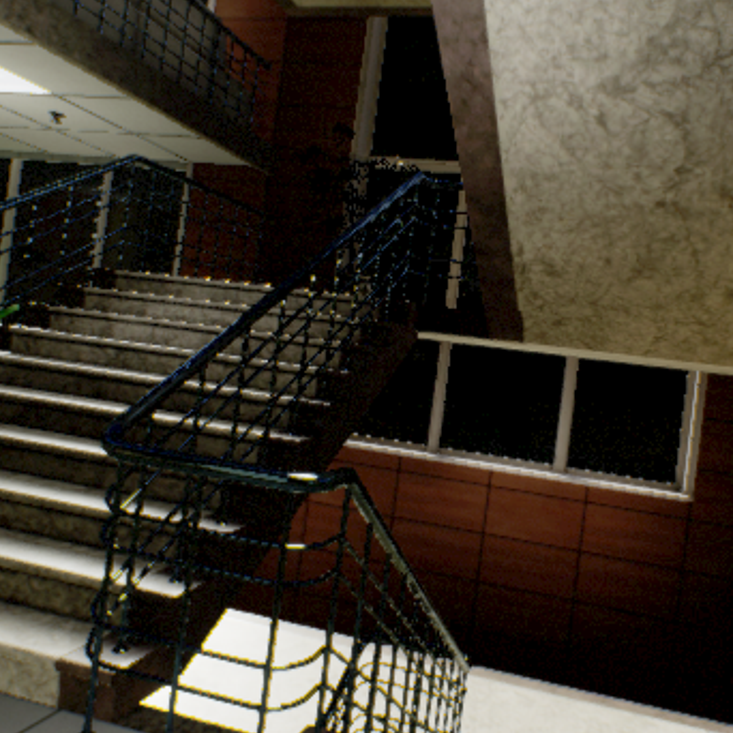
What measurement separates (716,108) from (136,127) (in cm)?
604

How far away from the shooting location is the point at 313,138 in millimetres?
7899

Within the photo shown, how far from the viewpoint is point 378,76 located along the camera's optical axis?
779cm

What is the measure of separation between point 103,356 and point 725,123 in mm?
3940

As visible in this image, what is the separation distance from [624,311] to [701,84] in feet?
5.30

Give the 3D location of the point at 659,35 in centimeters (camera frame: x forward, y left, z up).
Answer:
(258, -118, 134)

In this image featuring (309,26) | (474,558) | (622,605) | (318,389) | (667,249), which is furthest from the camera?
(309,26)

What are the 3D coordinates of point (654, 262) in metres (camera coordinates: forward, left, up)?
(3.61, -1.62, 0.58)

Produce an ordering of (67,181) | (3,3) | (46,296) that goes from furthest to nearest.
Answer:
(46,296)
(67,181)
(3,3)

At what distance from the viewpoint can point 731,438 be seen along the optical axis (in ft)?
20.3

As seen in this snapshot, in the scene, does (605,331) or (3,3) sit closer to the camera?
(605,331)

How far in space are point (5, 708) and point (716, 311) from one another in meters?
3.79

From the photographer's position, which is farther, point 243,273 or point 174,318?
point 243,273

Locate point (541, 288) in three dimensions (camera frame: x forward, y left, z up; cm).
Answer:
(411, -110, 49)

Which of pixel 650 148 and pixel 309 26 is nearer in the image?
pixel 650 148

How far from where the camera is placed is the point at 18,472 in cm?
387

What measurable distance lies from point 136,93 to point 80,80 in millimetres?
514

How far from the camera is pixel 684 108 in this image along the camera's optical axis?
279 cm

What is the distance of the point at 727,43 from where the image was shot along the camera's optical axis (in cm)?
250

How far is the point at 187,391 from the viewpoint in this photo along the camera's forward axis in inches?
166

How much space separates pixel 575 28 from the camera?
268 cm

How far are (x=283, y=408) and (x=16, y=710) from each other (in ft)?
5.98

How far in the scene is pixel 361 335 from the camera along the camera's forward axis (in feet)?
15.6
